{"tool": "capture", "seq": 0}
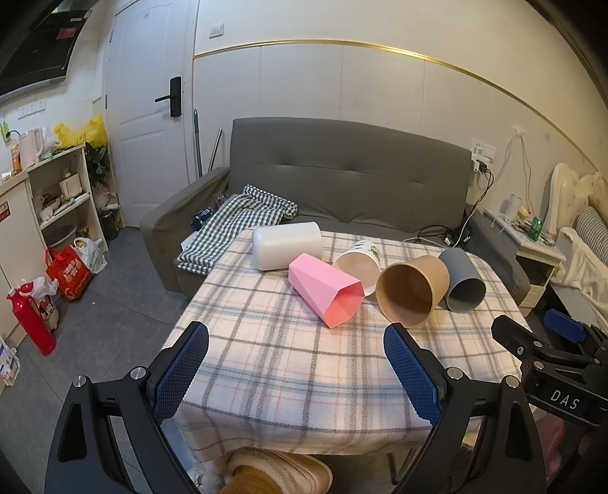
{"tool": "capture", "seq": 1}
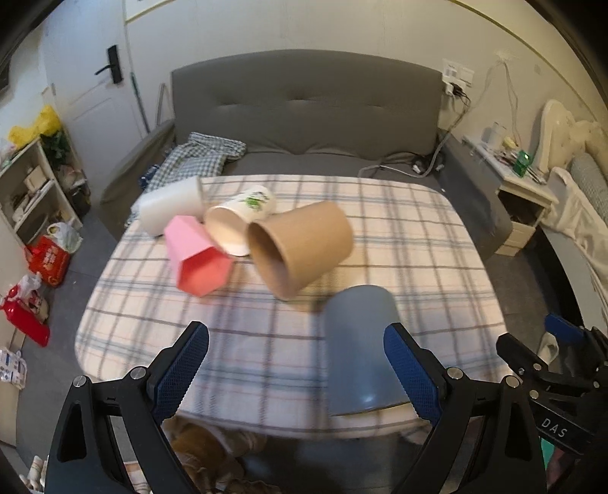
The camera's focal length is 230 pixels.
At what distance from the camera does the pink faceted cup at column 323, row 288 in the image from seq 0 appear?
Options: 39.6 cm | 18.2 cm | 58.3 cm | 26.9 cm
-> 26.9 cm
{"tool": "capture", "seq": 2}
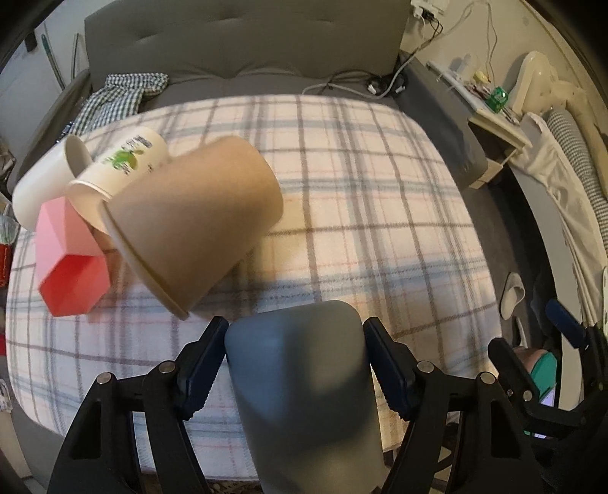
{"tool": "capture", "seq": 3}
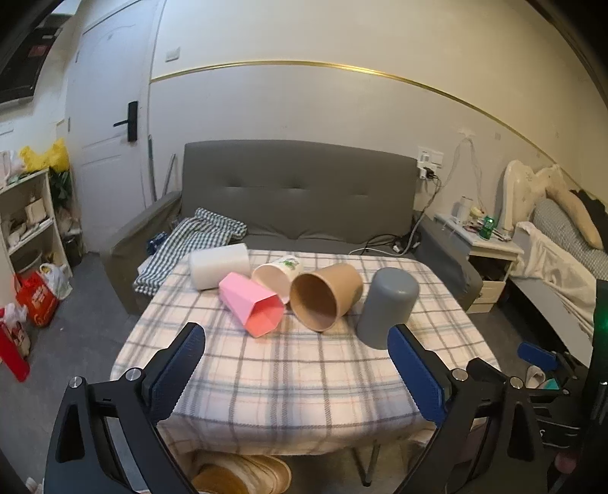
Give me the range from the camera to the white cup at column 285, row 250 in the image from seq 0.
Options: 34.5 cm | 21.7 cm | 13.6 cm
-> 34.5 cm
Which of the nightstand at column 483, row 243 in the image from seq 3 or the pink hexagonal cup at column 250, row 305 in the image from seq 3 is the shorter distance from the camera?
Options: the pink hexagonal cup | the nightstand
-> the pink hexagonal cup
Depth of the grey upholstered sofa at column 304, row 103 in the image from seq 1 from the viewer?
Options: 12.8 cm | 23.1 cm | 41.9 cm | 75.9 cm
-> 75.9 cm
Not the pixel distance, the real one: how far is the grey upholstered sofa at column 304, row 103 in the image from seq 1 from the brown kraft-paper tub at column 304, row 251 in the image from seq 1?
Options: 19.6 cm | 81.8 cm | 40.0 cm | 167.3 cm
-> 81.8 cm
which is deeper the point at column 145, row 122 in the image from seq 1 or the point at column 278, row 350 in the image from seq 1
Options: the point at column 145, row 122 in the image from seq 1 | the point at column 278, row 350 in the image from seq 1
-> the point at column 145, row 122 in the image from seq 1
